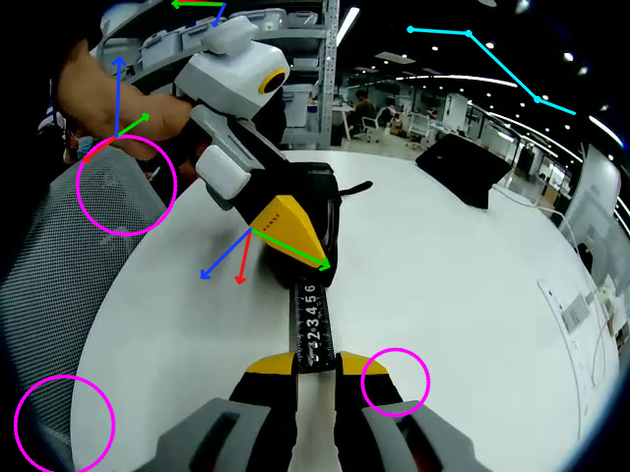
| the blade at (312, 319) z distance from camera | 0.130m |
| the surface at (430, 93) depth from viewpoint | 3.694m |
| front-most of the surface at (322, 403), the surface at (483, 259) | The surface at (322, 403) |
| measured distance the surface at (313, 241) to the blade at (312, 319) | 0.050m |
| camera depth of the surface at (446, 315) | 0.156m |
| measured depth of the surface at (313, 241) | 0.125m |
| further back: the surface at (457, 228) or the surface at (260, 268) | The surface at (457, 228) |
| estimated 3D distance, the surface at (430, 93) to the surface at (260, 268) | 6.198m |
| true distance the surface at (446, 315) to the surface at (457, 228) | 0.171m |
